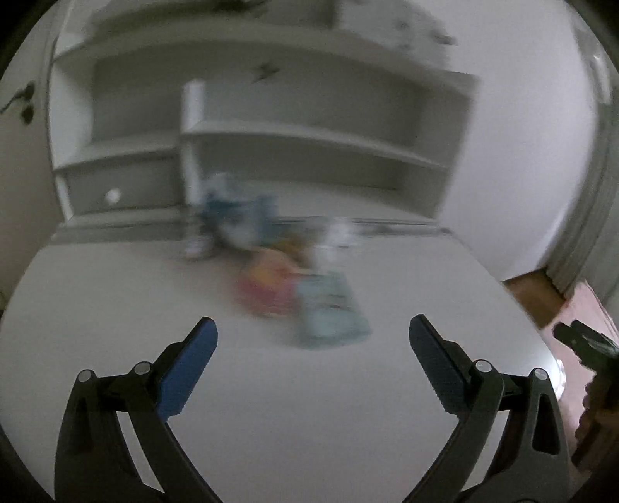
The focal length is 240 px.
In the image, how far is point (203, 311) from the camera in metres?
0.206

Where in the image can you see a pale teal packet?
[331,310]

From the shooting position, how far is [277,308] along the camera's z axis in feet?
0.685

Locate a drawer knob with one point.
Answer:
[113,196]

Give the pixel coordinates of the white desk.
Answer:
[116,294]
